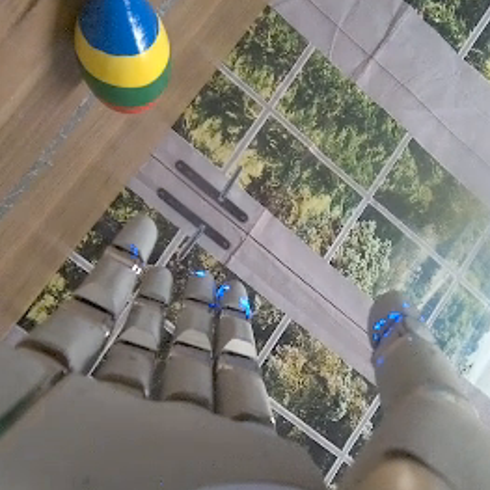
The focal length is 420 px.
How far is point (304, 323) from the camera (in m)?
0.647
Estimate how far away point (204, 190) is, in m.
0.608
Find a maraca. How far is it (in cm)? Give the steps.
Pixel: (123, 45)
Endpoints: (75, 33), (164, 33)
Apparent size = 164 - 75 = 89 px
Real size ~ 5.0 cm
Distance from the camera = focal length * real size / apparent size = 420 * 5.0 / 89 = 23.6 cm
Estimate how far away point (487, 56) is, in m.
0.680
